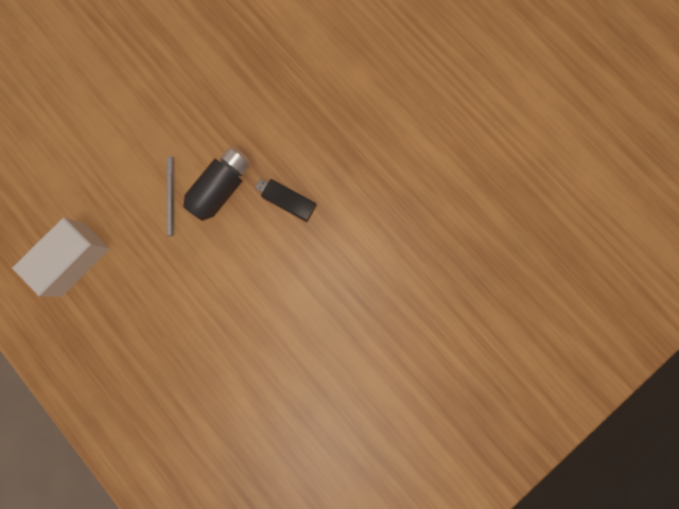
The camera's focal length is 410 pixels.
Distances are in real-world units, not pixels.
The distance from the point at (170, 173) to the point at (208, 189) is 1.7 inches.
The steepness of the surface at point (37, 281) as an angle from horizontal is 0 deg.
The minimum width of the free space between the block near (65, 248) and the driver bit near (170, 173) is 1.6 inches.
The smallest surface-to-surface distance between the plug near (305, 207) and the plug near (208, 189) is 0.4 inches.
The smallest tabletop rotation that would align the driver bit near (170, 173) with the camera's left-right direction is 87 deg.
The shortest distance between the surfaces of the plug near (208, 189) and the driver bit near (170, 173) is 0.5 inches.
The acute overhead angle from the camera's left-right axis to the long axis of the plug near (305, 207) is 29 deg.
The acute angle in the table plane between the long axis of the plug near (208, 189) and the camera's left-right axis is 52 deg.
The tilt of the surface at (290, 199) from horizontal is 0 deg.
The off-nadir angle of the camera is 7 deg.
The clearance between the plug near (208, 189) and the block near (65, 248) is 2.4 inches.
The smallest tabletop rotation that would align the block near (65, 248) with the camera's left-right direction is 47 deg.
